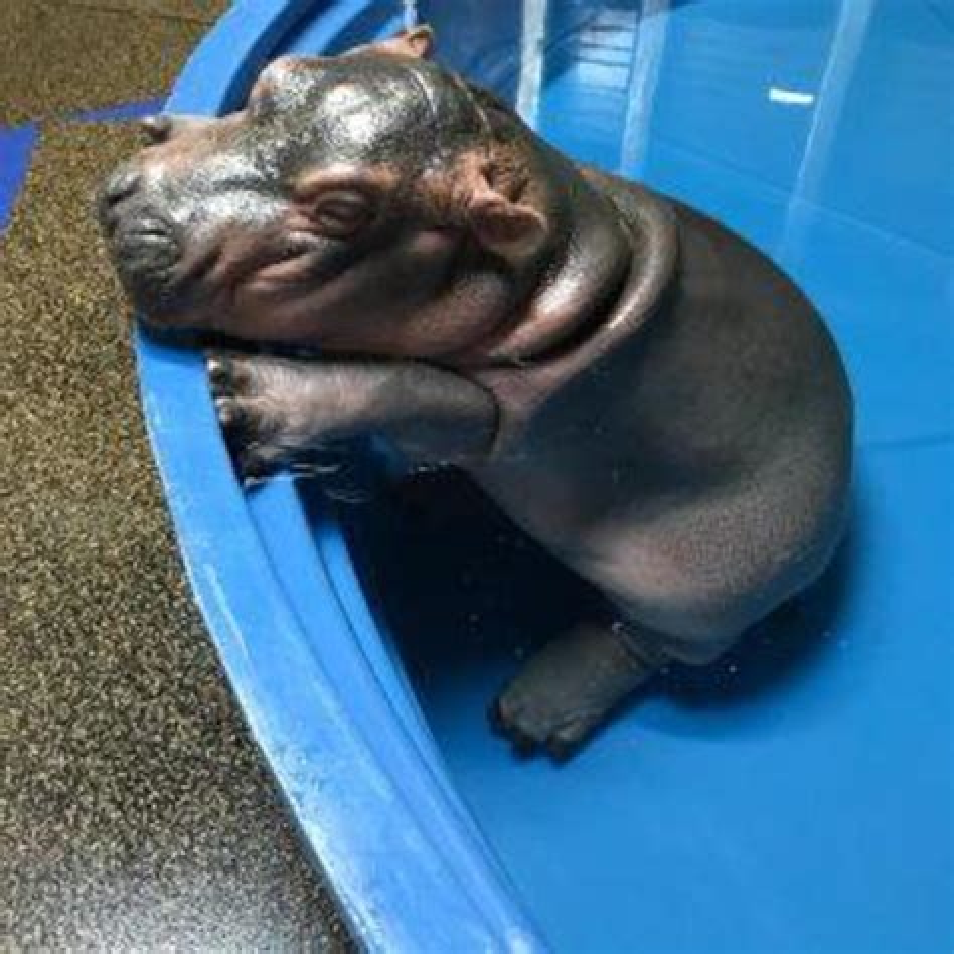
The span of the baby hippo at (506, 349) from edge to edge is 0.29 m.
